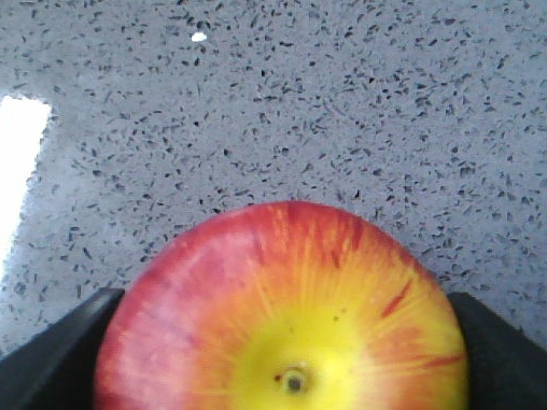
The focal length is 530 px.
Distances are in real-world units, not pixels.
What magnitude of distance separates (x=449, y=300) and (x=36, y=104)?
132mm

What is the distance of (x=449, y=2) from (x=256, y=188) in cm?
9.0

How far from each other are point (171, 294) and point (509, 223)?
11.4cm

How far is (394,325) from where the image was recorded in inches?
3.49

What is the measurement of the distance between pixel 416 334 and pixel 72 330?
0.060m

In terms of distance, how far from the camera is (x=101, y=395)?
90 millimetres

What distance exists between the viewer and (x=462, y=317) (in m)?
0.098

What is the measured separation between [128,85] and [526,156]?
0.413ft

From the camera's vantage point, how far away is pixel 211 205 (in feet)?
0.521

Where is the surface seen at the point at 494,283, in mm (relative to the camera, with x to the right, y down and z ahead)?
(66, 23, 157)

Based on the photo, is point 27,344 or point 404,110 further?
point 404,110

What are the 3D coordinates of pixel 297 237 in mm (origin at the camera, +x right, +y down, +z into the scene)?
(4, 6, 91)

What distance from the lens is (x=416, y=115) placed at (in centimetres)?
16.7

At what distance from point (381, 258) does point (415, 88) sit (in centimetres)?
9.3

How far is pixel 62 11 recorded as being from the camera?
17.0 cm

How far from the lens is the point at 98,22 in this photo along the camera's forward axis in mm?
170

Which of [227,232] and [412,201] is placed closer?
[227,232]

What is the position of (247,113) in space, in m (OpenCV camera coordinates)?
(-0.008, -0.028, 0.165)

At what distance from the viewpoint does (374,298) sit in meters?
0.089

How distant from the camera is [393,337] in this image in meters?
0.088
